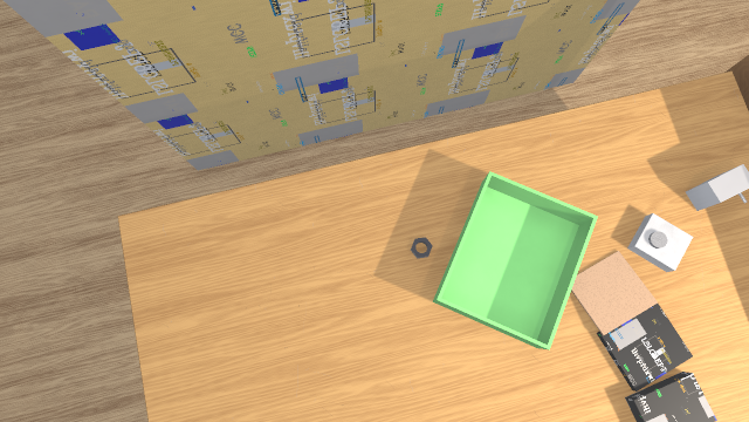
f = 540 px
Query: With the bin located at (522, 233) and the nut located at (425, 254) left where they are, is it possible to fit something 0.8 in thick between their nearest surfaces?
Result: Yes.
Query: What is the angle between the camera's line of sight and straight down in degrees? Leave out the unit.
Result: 12
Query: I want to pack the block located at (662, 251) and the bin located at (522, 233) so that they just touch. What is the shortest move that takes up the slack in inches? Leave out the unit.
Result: 3.3
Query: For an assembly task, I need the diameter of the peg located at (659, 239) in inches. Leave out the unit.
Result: 1.1
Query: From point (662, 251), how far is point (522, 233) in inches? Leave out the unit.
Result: 9.0
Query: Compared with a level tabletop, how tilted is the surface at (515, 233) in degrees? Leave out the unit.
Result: 0
